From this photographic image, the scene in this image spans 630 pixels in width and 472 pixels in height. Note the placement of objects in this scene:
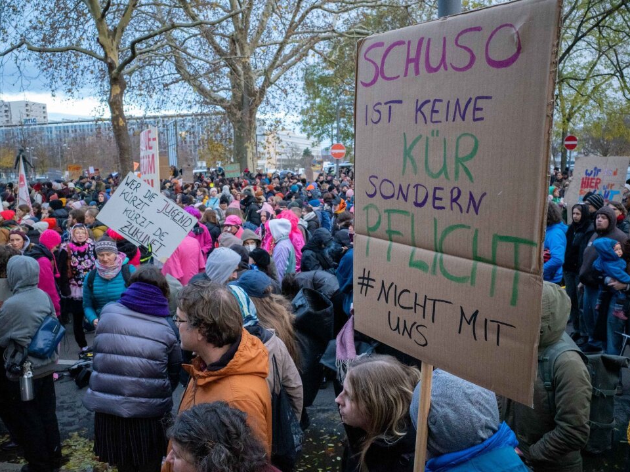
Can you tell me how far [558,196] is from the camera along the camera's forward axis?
44.8 ft

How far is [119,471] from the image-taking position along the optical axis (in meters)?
3.28

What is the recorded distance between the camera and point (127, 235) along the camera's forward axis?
17.5ft

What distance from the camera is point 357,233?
210 cm

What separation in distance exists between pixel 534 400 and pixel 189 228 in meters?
3.52

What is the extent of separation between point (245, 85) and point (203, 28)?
21.8 ft

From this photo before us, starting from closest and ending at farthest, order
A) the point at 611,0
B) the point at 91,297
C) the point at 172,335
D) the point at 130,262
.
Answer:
the point at 172,335 < the point at 91,297 < the point at 130,262 < the point at 611,0

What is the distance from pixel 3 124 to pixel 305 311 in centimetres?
3031

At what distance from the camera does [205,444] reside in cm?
170

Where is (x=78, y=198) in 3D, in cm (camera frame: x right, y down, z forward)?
(-812, -130, 1811)

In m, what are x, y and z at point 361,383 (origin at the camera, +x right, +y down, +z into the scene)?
(0.20, 0.63, 2.24)

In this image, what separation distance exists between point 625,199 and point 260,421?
381 inches

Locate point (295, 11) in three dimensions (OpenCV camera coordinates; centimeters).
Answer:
(-79, -917, 2140)

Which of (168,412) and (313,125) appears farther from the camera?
(313,125)

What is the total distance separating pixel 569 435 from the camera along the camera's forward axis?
8.08 ft

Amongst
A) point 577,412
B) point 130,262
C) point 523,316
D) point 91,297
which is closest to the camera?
point 523,316

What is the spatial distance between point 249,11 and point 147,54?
5.58 m

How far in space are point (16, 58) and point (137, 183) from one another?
33.5 ft

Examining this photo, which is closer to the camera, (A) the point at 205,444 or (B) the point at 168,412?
(A) the point at 205,444

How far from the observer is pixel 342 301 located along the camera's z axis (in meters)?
5.16

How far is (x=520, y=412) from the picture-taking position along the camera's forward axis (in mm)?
2744

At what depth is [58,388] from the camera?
5.77 m

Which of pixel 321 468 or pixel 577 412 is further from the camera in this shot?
pixel 321 468
